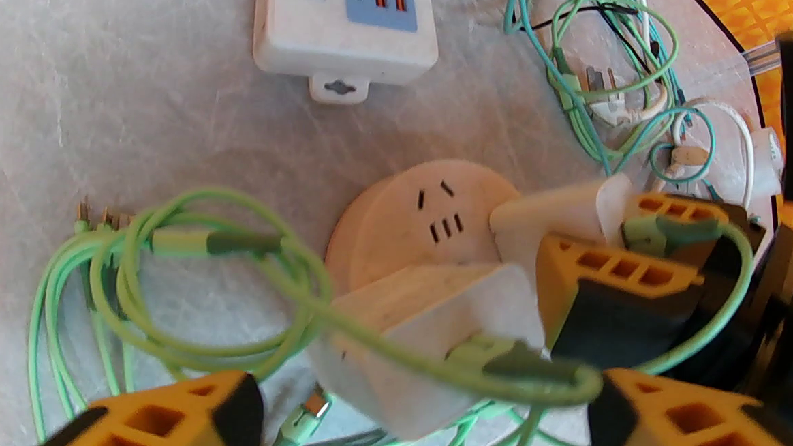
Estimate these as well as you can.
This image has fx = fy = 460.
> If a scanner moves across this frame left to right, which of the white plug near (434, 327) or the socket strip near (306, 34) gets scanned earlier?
the socket strip
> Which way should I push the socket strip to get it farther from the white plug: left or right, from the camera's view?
left
